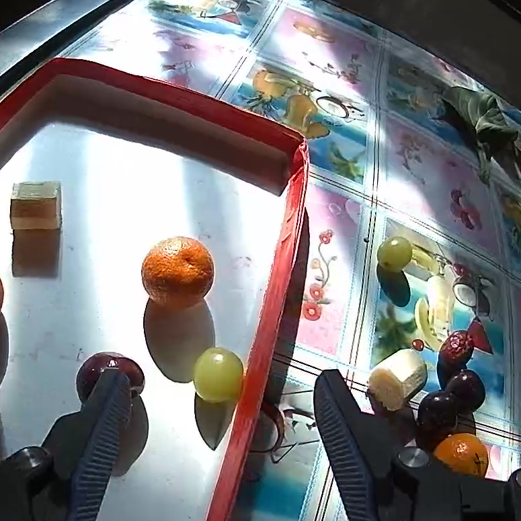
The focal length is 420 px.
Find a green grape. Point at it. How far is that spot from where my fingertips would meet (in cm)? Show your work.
Where the fingertips would meet: pixel (221, 377), depth ≈ 13.1 cm
Green grape: pixel (217, 372), depth ≈ 18.3 cm
Ahead = object depth − fingertip depth = 18.3 − 13.1 = 5.2 cm
Right of the fingertips ≈ -0.2 cm
Down from the fingertips ≈ 1.1 cm
Straight-line distance = √(ahead² + right² + down²) = √(5.2² + (-0.2)² + 1.1²) = 5.3 cm
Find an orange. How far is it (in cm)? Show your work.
Pixel: (176, 271)
Edge pixels: (141, 272), (213, 272)
Span in the image = 213 − 141 = 72 px
Real span ≈ 3.4 cm
Distance from the camera = focal length × real span / span in the image = 420 × 3.4 / 72 = 19.8 cm
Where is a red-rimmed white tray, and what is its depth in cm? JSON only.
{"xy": [150, 159], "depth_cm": 26.5}
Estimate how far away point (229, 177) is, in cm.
27.3
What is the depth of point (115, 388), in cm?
10.8
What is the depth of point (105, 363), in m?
0.167
